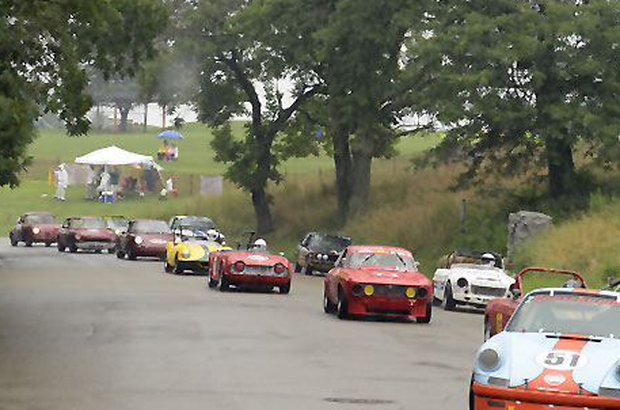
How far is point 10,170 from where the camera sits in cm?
4683

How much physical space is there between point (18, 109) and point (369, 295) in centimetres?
722

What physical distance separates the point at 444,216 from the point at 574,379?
36.3m

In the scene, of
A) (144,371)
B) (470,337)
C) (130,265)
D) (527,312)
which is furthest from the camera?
(130,265)

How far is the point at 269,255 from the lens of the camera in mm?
36445

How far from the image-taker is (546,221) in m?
40.6

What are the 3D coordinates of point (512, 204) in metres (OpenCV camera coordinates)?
(6.22, -0.01, 46.20)

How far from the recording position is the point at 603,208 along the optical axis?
1581 inches

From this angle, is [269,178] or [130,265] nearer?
[130,265]

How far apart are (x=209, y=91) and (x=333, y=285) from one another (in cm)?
3643

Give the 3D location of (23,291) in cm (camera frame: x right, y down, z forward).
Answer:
(-666, 200, 3630)

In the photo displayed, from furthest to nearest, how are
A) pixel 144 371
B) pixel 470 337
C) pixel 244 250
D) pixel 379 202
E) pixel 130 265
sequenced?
pixel 379 202 > pixel 130 265 > pixel 244 250 > pixel 470 337 > pixel 144 371

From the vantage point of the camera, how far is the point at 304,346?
72.9 ft

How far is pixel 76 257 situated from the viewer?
58.1 meters

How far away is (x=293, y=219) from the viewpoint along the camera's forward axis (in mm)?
66388

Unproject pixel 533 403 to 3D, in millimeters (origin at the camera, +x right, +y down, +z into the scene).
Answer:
(2078, 1850, 13978)

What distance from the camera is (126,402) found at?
609 inches

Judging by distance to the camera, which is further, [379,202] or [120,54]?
[379,202]

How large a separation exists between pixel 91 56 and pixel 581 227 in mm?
14675

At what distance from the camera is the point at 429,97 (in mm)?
44269

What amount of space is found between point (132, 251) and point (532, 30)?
2013 cm

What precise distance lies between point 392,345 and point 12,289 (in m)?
16.1

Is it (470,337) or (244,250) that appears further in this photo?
(244,250)
